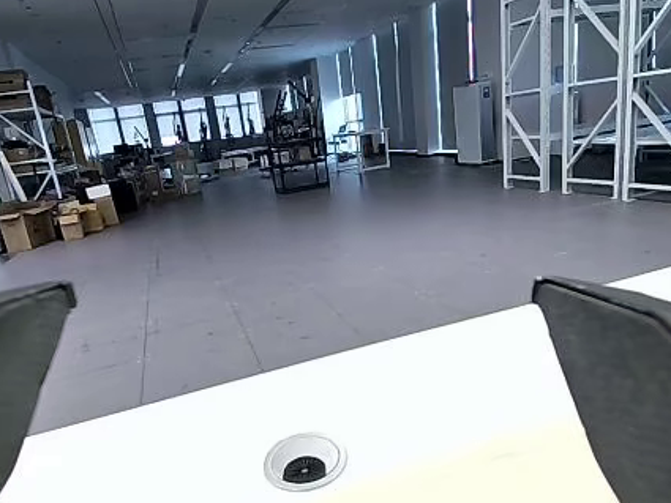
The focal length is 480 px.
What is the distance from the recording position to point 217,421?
397 millimetres

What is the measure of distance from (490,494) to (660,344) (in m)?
0.28

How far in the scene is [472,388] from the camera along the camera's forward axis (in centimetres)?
40.0

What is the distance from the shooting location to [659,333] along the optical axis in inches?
2.41

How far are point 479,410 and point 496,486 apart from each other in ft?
0.26

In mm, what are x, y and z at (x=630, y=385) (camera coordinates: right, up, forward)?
(42, -19, 67)

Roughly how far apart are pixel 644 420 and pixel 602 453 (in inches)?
0.55

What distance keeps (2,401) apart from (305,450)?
0.31m

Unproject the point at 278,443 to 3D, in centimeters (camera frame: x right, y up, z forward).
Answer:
(-4.4, -14.9, 36.0)

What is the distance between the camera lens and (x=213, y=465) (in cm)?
34.5

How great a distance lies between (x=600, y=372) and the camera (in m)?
0.07

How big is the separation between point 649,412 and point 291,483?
300mm

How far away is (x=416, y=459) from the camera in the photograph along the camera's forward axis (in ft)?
1.08

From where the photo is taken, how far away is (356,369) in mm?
451

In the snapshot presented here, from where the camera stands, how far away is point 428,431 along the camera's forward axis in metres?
0.35

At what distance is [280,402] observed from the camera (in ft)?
1.36

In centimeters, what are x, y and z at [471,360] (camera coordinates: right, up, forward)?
(12.8, -10.3, 44.3)

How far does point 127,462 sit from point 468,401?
273 millimetres
